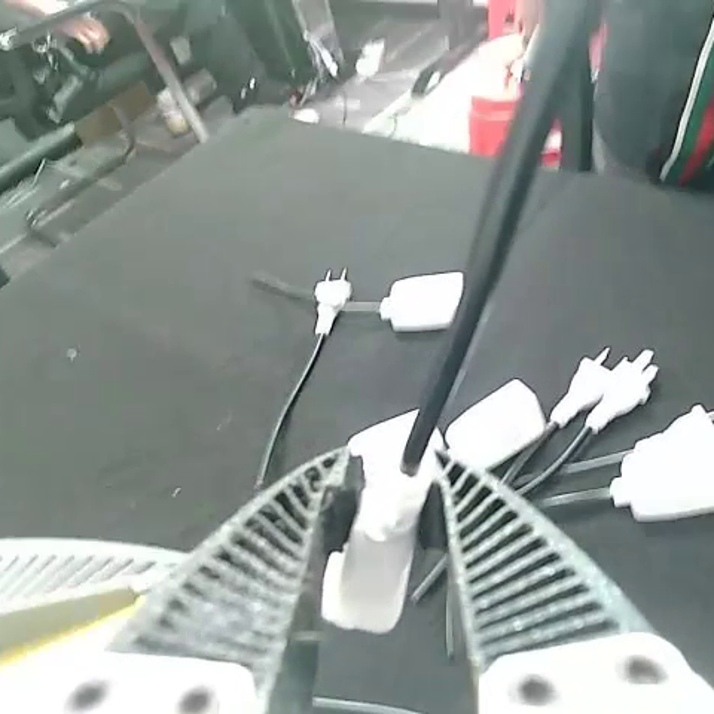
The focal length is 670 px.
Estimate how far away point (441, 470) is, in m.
0.12
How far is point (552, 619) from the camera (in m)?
0.08
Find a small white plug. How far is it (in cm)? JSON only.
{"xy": [631, 378], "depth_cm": 35.9}
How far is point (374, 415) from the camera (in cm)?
39.4
